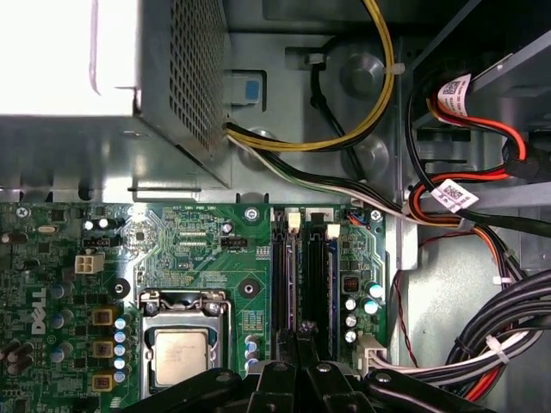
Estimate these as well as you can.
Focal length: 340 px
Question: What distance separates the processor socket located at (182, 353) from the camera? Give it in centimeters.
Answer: 19.2 centimeters

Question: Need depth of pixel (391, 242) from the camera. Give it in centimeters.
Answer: 21.1 centimeters

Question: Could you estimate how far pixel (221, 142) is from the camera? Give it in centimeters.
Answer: 16.8 centimeters

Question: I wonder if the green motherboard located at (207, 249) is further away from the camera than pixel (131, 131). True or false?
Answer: true

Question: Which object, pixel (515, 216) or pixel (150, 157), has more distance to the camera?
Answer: pixel (515, 216)

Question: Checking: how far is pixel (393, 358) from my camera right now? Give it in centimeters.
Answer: 21.0 centimeters

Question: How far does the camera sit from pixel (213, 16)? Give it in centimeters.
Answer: 14.3 centimeters

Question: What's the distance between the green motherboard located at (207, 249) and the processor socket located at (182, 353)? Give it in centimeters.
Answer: 6.0 centimeters

